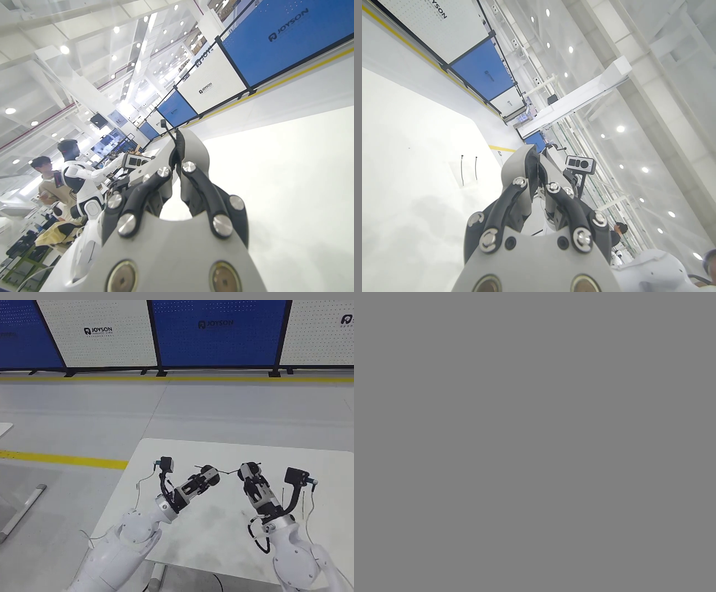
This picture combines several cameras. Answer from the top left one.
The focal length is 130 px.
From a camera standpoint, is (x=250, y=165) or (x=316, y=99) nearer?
(x=250, y=165)

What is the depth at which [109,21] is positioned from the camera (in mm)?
5049

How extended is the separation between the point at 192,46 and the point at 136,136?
593.2 centimetres

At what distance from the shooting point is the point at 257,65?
6.452 feet

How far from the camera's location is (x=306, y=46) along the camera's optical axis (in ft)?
5.152

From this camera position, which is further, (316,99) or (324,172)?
(316,99)

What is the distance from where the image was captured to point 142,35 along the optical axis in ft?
21.650

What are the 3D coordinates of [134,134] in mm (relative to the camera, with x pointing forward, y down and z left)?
(5520, -225, 1965)

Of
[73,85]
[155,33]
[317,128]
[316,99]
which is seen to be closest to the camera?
[317,128]

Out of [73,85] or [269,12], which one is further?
[73,85]

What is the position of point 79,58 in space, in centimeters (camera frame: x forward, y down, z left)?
(530.4, -350.5, 434.1)

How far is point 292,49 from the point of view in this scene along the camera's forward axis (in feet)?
5.420

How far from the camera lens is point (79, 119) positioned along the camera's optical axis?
6.160m

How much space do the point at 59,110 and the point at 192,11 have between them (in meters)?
8.909

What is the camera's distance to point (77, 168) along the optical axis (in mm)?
1374

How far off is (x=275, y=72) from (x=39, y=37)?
263.77 inches

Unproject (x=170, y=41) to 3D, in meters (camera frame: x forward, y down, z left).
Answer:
(7.183, -5.711, 0.514)

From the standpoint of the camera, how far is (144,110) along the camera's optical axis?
6538 mm

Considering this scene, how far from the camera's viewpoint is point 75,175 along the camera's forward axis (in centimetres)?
136.3

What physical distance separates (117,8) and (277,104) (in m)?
7.319

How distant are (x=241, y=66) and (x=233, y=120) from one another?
0.913 meters

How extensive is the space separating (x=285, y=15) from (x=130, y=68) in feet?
24.653

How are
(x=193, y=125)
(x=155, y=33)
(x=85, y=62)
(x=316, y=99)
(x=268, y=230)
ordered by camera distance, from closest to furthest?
(x=268, y=230), (x=316, y=99), (x=193, y=125), (x=85, y=62), (x=155, y=33)
